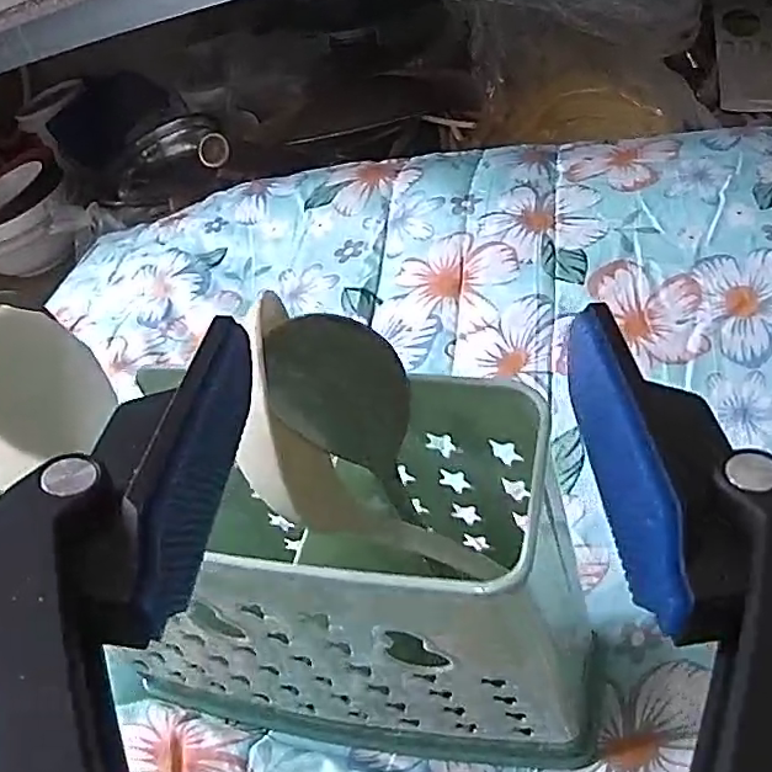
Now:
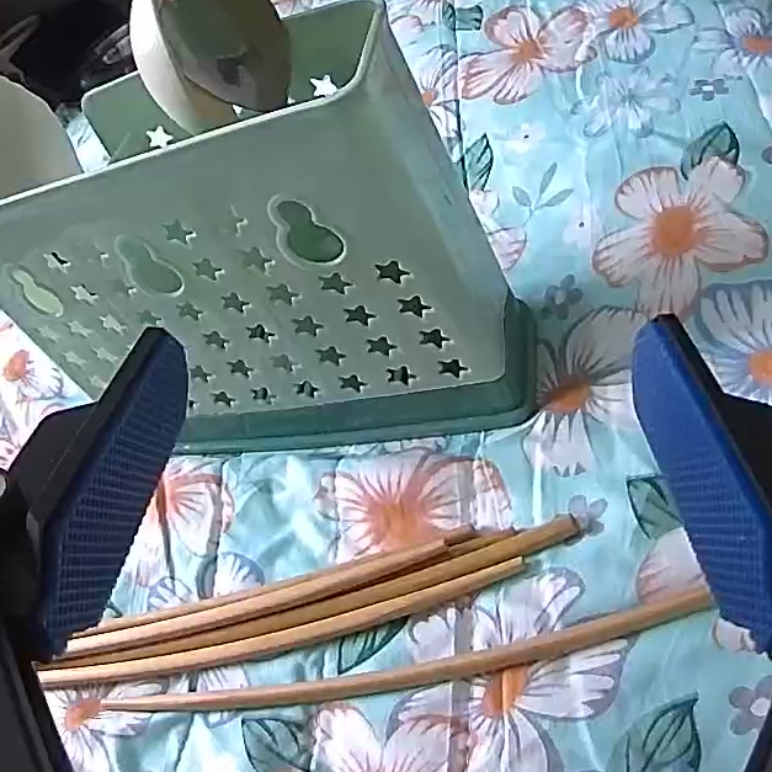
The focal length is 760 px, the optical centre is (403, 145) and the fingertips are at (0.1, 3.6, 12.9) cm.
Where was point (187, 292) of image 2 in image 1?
[250, 642]
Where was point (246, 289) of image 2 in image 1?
[322, 658]
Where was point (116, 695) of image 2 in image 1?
out of view
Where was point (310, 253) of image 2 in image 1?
[409, 659]
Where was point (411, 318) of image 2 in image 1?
[499, 704]
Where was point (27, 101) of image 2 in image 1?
[68, 341]
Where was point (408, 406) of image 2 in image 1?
[463, 741]
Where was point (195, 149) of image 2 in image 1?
[305, 578]
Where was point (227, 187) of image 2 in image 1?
[331, 604]
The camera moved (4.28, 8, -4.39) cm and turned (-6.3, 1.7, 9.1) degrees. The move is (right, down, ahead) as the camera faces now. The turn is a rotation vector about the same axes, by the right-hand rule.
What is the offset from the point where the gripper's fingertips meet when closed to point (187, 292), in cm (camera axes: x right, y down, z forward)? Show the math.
Match in image 1: (250, 642)
Lens distortion: too large to triangulate
Depth by eye ≈ 23.9 cm
Right of the camera ≈ -7.1 cm
Down from the camera ≈ 4.8 cm
Offset = (right, down, depth) - fingertips = (-7.1, 4.8, 23.9) - (0.1, 3.6, 12.9) = (-7.2, 1.2, 11.0) cm
Between the fingers? no
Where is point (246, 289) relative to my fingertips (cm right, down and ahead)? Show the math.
Match in image 1: (322, 658)
Lens distortion: too large to triangulate
Depth by eye ≈ 23.3 cm
Right of the camera = (x - centre x) × depth / focal length = (246 - 403) × 23.3 / 760 = -4.8 cm
Down from the camera = (y - centre y) × depth / focal length = (289 - 145) × 23.3 / 760 = 4.4 cm
Offset = (right, down, depth) - fingertips = (-4.8, 4.4, 23.3) - (0.1, 3.6, 12.9) = (-4.9, 0.8, 10.4) cm
Between the fingers? no
